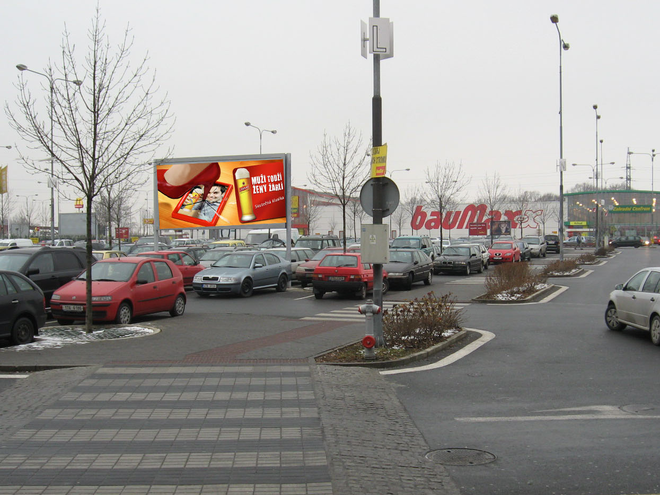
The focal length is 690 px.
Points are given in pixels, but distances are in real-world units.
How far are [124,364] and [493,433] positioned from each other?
19.6 feet

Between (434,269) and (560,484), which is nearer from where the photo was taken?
(560,484)

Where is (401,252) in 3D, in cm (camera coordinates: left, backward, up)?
(-290, -2760, -21)

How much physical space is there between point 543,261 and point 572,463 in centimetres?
4877

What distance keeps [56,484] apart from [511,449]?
161 inches

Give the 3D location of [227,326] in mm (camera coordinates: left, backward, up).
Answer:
(2305, -15524, -1793)

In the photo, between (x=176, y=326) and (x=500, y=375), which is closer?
(x=500, y=375)

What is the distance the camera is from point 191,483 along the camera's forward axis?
18.3ft

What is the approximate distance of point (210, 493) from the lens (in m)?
5.36

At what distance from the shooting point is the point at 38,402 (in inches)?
327

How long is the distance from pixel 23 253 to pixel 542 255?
48.8 m

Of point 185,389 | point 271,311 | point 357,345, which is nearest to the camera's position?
point 185,389

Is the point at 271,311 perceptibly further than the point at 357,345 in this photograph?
Yes

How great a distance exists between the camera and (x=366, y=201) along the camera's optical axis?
11833 millimetres

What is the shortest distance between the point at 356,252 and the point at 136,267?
37.0 ft

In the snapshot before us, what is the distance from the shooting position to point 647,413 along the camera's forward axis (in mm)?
7784

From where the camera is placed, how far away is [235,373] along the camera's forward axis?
989cm

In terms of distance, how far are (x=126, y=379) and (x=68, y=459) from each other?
11.0 ft

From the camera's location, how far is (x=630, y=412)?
310 inches

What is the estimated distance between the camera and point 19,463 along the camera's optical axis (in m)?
6.10

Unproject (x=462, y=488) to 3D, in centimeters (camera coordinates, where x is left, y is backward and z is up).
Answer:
(-108, -550, -197)

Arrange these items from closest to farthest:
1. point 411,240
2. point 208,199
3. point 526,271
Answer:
1. point 526,271
2. point 208,199
3. point 411,240

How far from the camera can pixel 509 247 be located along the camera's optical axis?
150ft
